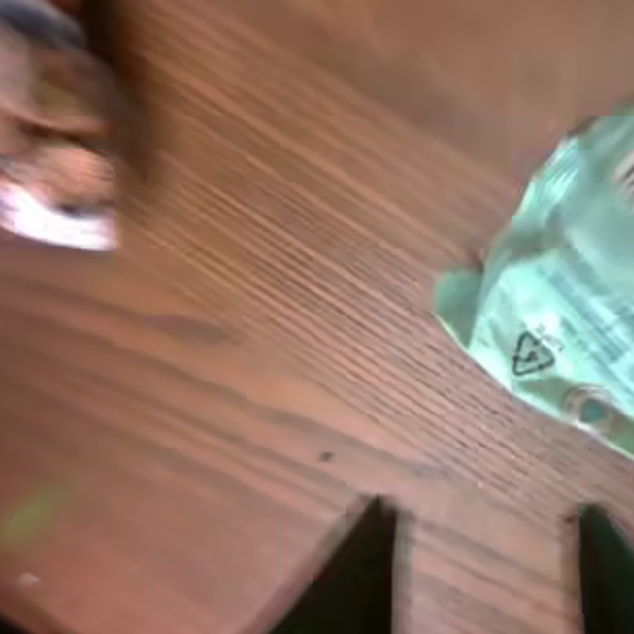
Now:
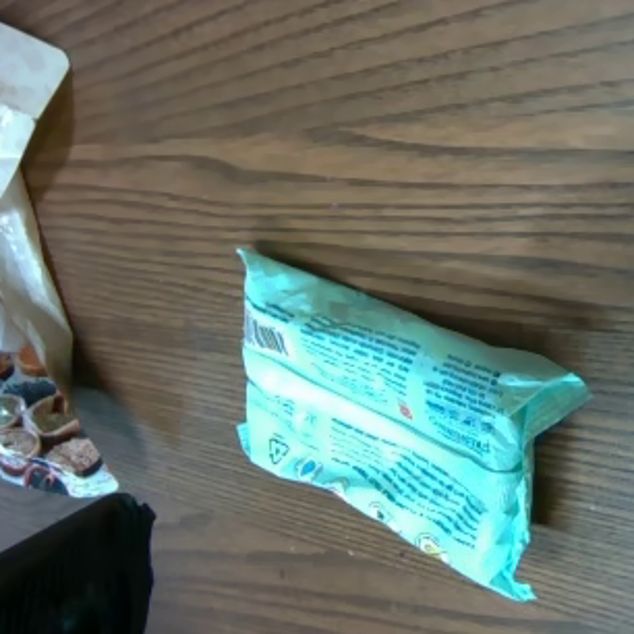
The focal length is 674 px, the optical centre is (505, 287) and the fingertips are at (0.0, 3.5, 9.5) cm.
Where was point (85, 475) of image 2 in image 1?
[66, 212]
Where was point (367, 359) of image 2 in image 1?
out of view
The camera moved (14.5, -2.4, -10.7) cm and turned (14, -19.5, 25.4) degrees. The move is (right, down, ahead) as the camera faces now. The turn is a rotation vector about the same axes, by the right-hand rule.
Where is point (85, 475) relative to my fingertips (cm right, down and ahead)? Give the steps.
In image 1: (66, 212)
Lens distortion: small
Without the rotation = (66, 212) rotated by (-14, 19.5, -25.4) degrees = (371, 501)
Parallax in x = 371 - 85 = 286 px
Pixels from centre = 371 - 505 = -134 px
Depth = (focal length * move right - pixels from centre * move ahead) / parallax = (674 * 14.5 - (-134) * (-10.7)) / 286 = (9773 - 1433.8) / 286 = 8339.2 / 286 = 29.2 cm
Right of the camera ~ -18.4 cm
Down from the camera ~ 8.2 cm
From the fingertips = (right, down, depth) - fingertips = (-18.4, 8.2, 29.2) - (0.0, 3.5, 9.5) = (-18.4, 4.7, 19.7) cm
Would closing now pinch that exact spot? no
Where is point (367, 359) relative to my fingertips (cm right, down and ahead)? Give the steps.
In image 1: out of view, so can't triangulate
Depth ~ 19.1 cm
Right of the camera = (x - centre x) * depth / focal length = (367 - 505) * 19.1 / 674 = -3.9 cm
Down from the camera = (y - centre y) * depth / focal length = (359 - 287) * 19.1 / 674 = 2.0 cm
From the fingertips = (right, down, depth) - fingertips = (-3.9, 2.0, 19.1) - (0.0, 3.5, 9.5) = (-3.9, -1.5, 9.6) cm
Would closing now pinch that exact spot? no
